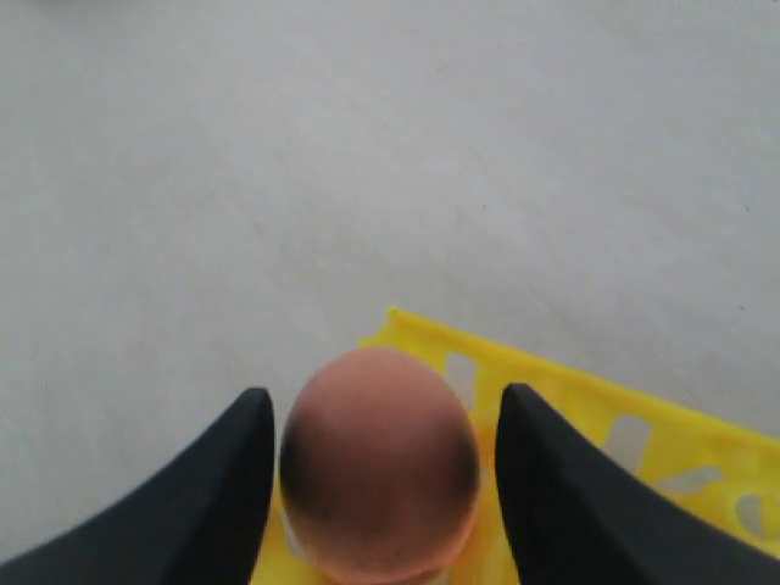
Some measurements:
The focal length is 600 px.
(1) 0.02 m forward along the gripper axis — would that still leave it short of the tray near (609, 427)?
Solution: yes
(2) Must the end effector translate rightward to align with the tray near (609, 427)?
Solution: yes
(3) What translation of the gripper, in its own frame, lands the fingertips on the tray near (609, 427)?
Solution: 0.068 m right, then 0.037 m down, then 0.051 m forward
